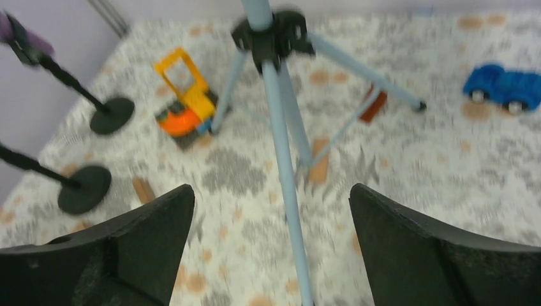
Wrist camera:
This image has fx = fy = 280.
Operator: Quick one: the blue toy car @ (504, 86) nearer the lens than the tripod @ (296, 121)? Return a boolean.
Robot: False
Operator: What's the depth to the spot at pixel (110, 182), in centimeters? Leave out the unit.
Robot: 53.5
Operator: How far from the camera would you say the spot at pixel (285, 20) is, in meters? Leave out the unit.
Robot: 0.213
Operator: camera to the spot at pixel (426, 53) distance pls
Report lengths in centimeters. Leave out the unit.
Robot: 49.7
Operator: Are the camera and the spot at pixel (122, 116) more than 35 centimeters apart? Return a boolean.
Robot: True
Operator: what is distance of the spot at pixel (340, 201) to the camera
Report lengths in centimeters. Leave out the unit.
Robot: 40.7
